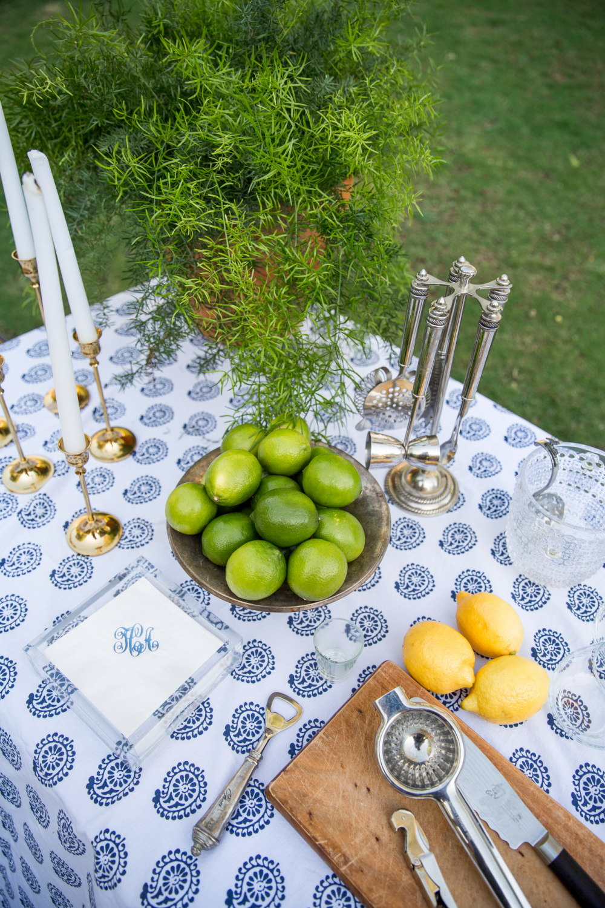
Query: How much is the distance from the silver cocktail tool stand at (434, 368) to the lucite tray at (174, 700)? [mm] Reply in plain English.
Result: From the silver cocktail tool stand at (434, 368) to the lucite tray at (174, 700) it is 414 millimetres.
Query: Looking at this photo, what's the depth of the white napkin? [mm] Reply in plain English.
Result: The white napkin is at a depth of 602 millimetres.
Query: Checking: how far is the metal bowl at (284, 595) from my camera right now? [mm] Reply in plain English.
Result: The depth of the metal bowl at (284, 595) is 606 millimetres.
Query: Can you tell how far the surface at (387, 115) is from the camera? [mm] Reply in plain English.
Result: As far as I can tell, the surface at (387, 115) is 720 millimetres from the camera.
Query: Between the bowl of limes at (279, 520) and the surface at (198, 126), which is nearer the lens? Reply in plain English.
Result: Of the surface at (198, 126) and the bowl of limes at (279, 520), the camera is closer to the bowl of limes at (279, 520).
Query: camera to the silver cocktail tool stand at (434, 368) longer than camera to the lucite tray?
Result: Yes.
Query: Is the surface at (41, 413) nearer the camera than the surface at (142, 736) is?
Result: No.
